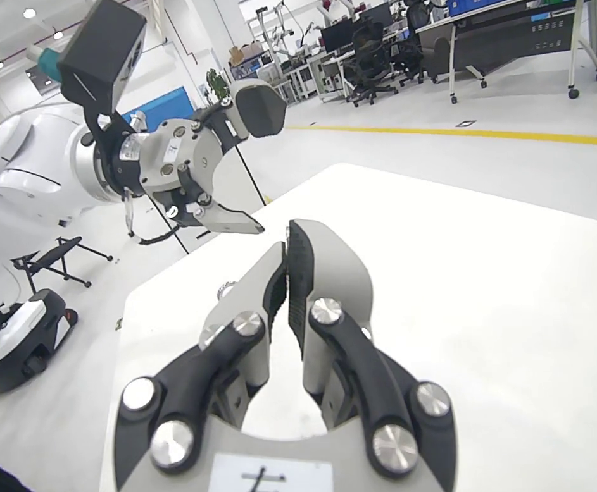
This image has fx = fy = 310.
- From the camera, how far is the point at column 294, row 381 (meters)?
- 0.311 meters
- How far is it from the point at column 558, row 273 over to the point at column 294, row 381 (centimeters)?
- 27.1 centimeters
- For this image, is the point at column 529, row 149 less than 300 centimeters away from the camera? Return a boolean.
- true
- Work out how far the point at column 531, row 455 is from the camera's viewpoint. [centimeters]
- 19.7 centimeters
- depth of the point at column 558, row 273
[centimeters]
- 29.3 centimeters
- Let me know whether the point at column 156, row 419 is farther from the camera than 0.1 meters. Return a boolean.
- false
